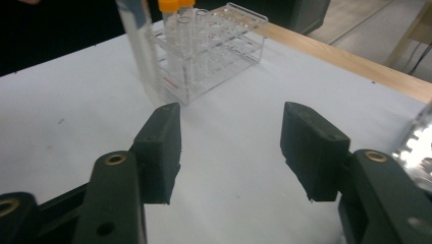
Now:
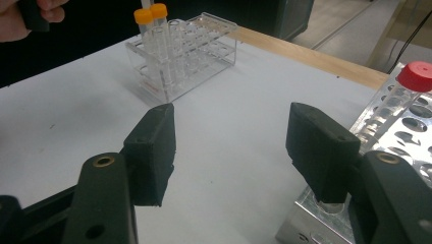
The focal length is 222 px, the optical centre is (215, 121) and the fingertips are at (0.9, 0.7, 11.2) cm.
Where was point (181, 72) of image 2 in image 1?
[204, 69]
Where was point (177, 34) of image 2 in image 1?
[203, 25]
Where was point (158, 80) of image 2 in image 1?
[179, 76]
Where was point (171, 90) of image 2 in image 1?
[192, 88]
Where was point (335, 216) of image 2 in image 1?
out of view
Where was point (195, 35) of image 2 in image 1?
[221, 27]
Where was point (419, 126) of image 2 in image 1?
out of view
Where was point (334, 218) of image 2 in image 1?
out of view
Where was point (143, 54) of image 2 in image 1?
[164, 46]
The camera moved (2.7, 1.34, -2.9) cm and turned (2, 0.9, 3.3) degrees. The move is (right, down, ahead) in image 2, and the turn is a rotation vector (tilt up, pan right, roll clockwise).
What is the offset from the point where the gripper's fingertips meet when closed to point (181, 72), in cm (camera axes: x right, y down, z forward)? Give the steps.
Match in image 1: (204, 69)
Lens distortion: small
Without the rotation = (204, 69) rotated by (-2, -0.9, -3.3) degrees = (198, 78)
Shift in x = 198 - 181 = 17 px
Pixels from centre = 198 - 215 = -17 px
Depth = (focal length × move right - pixels from centre × move ahead) / shift = (222 × 2.7 - (-17) × (-2.9)) / 17 = (599.4 - 49.3) / 17 = 550.1 / 17 = 32.4 cm
Right of the camera = (x - centre x) × depth / focal length = (181 - 215) × 32.4 / 222 = -5.0 cm
Down from the camera = (y - centre y) × depth / focal length = (72 - 121) × 32.4 / 222 = -7.2 cm
Offset = (right, down, depth) - fingertips = (-5.0, -7.2, 32.4) - (0.9, 0.7, 11.2) = (-5.9, -7.9, 21.2) cm
Would closing now pinch that exact spot? no
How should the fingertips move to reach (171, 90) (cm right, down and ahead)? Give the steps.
Match in image 1: (192, 88)
Lens distortion: small
Without the rotation = (192, 88) rotated by (-2, -0.9, -3.3) degrees = (187, 97)
Shift in x = 187 - 171 = 16 px
Pixels from centre = 187 - 215 = -28 px
Depth = (focal length × move right - pixels from centre × move ahead) / shift = (222 × 2.7 - (-28) × (-2.9)) / 16 = (599.4 - 81.2) / 16 = 518.2 / 16 = 32.4 cm
Right of the camera = (x - centre x) × depth / focal length = (171 - 215) × 32.4 / 222 = -6.4 cm
Down from the camera = (y - centre y) × depth / focal length = (90 - 121) × 32.4 / 222 = -4.5 cm
Offset = (right, down, depth) - fingertips = (-6.4, -4.5, 32.4) - (0.9, 0.7, 11.2) = (-7.3, -5.2, 21.2) cm
Would closing now pinch that exact spot? no
